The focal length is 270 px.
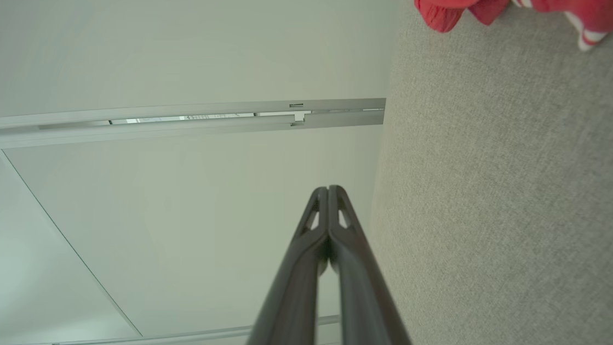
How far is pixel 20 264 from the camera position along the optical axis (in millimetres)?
739

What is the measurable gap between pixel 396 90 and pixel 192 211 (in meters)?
0.595

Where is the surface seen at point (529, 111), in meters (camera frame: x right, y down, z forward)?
(0.119, -0.032, 0.136)

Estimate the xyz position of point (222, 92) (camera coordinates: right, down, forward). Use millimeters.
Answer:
(-172, -165, 566)

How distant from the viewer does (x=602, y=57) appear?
10.0cm

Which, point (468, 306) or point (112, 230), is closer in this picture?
point (468, 306)

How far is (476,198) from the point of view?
180 mm

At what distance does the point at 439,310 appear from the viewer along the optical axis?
237 millimetres

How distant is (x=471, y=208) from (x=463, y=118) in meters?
0.065

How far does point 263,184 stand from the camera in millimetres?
684

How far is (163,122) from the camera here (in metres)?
0.580

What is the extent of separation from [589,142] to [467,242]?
10.6 cm

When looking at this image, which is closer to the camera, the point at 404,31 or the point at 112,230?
the point at 404,31

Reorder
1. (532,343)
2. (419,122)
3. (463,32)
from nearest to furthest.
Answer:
(532,343), (463,32), (419,122)

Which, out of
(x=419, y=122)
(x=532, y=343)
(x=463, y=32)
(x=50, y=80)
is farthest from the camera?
(x=50, y=80)

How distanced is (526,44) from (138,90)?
61.7 cm

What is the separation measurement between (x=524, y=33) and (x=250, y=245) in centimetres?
76.0

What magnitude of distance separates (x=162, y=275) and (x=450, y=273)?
0.836 m

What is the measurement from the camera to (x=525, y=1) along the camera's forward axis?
0.402ft

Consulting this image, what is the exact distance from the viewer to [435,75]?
0.221m

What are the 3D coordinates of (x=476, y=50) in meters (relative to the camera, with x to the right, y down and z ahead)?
(0.113, -0.081, 0.172)

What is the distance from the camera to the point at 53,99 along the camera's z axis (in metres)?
0.539

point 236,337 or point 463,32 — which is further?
point 236,337
